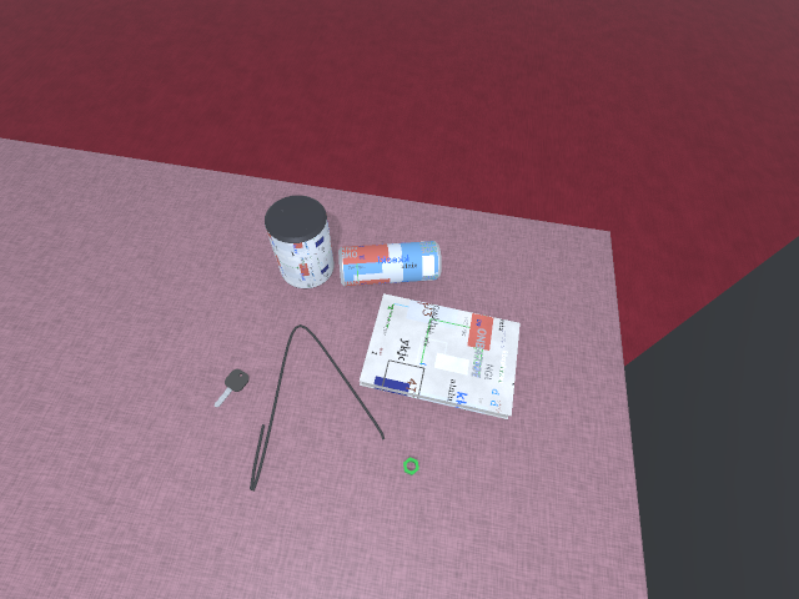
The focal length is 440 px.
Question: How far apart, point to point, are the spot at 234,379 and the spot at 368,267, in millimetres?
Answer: Approximately 215 millimeters.

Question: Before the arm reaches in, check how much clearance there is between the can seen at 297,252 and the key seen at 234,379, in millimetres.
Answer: Approximately 130 millimeters.

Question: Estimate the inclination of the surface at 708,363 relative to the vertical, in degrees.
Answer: Approximately 0 deg.

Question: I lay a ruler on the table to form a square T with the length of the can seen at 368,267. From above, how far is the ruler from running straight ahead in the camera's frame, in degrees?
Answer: Approximately 7 deg.

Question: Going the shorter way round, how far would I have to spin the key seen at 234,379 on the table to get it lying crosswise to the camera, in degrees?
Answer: Approximately 60 deg.

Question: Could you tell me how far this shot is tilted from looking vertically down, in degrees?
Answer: Approximately 30 deg.

